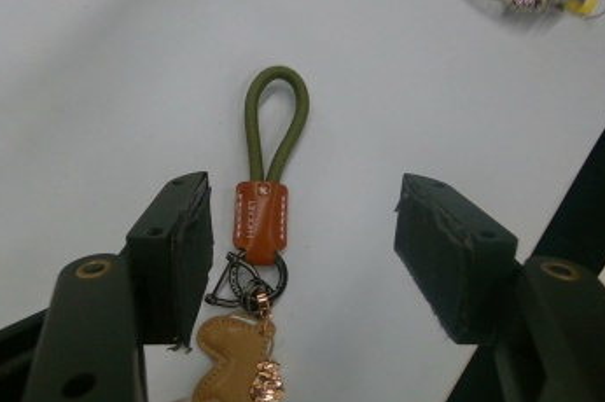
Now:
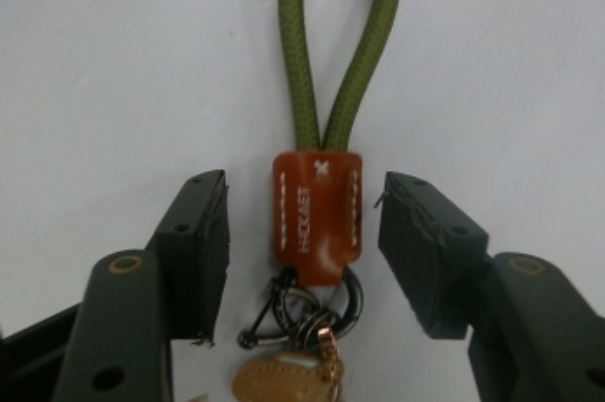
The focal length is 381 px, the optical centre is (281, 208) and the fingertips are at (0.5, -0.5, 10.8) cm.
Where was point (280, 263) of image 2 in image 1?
[235, 246]
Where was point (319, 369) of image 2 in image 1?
[257, 326]
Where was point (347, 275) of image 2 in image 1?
[276, 258]
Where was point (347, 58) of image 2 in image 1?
[282, 136]
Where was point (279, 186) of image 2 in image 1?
[238, 201]
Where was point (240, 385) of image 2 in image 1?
[202, 334]
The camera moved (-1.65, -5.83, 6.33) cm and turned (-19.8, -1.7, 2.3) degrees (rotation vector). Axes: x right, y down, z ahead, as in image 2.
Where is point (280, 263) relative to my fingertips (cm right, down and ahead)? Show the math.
Same point in image 1: (235, 246)
Lens distortion: small
Without the rotation = (235, 246) rotated by (19.8, 1.7, -2.3) degrees = (244, 114)
Shift in y = 114 - 263 = -149 px
Pixels from centre = 114 - 208 = -94 px
Depth = (focal length * move down - pixels from centre * move ahead) / shift = (381 * (-5.83) - (-94) * 6.33) / (-149) = (-2221.23 - (-595.02)) / (-149) = -1626.21 / (-149) = 10.9 cm
Right of the camera = (x - centre x) * depth / focal length = (280 - 281) * 10.9 / 381 = 0.0 cm
Down from the camera = (y - centre y) * depth / focal length = (263 - 208) * 10.9 / 381 = 1.6 cm
Offset = (right, down, depth) - fingertips = (0.0, 1.6, 10.9) - (0.5, -0.5, 10.8) = (-0.5, 2.1, 0.1) cm
Would closing now pinch that exact spot? no
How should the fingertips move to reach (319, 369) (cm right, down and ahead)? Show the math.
Same point in image 1: (257, 326)
Lens distortion: small
Without the rotation = (257, 326) rotated by (19.8, 1.7, -2.3) degrees = (271, 191)
Shift in y = 191 - 369 = -178 px
Pixels from centre = 191 - 208 = -17 px
Depth = (focal length * move down - pixels from centre * move ahead) / shift = (381 * (-5.83) - (-17) * 6.33) / (-178) = (-2221.23 - (-107.61)) / (-178) = -2113.62 / (-178) = 11.9 cm
Right of the camera = (x - centre x) * depth / focal length = (319 - 281) * 11.9 / 381 = 1.2 cm
Down from the camera = (y - centre y) * depth / focal length = (369 - 208) * 11.9 / 381 = 5.0 cm
Offset = (right, down, depth) - fingertips = (1.2, 5.0, 11.9) - (0.5, -0.5, 10.8) = (0.7, 5.5, 1.1) cm
Would closing now pinch that exact spot? no
